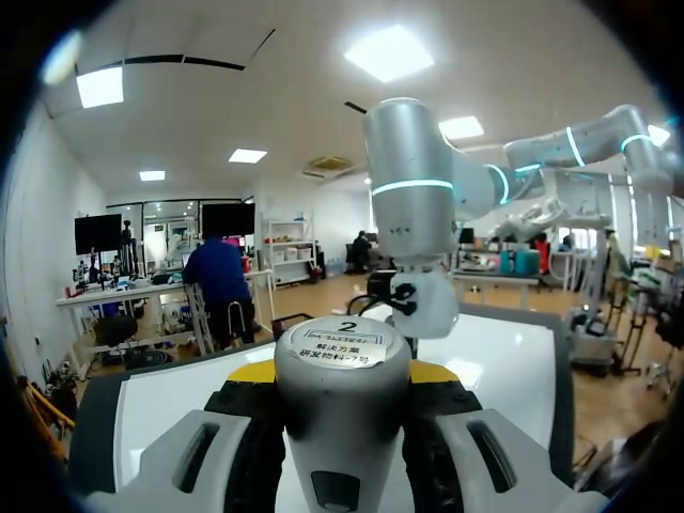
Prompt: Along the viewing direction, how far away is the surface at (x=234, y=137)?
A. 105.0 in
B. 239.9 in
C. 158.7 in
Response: A.

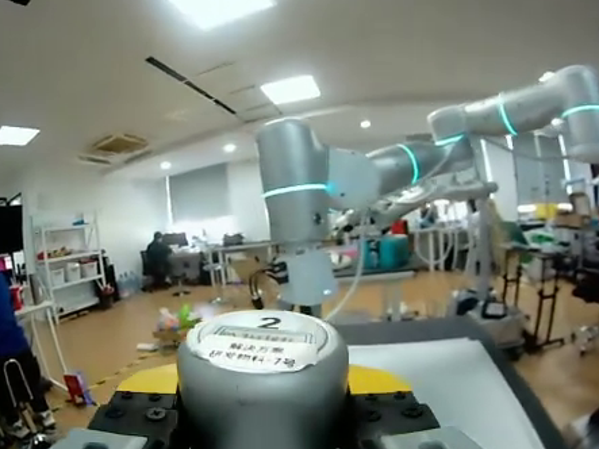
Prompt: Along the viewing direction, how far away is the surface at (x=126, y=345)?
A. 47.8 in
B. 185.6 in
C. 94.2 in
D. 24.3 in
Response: C.

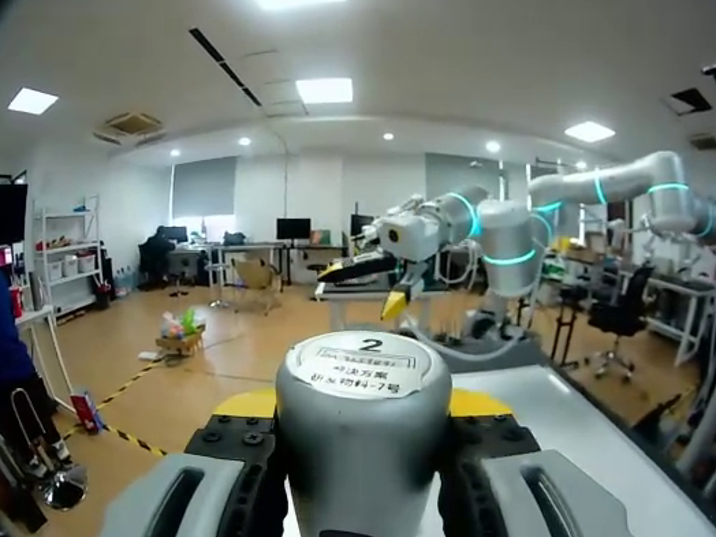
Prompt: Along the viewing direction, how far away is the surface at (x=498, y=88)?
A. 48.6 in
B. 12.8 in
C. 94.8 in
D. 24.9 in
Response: C.

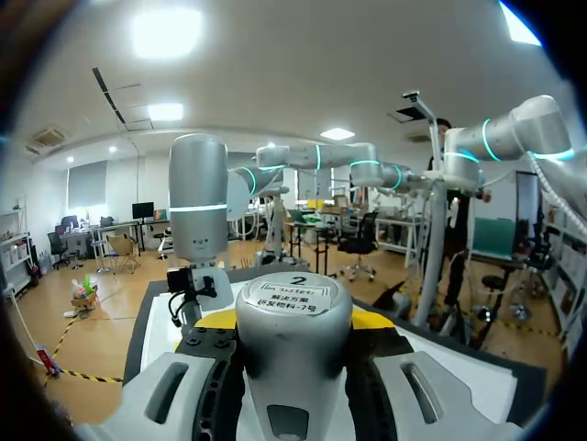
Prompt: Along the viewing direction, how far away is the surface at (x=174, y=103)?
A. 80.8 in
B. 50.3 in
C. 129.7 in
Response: A.

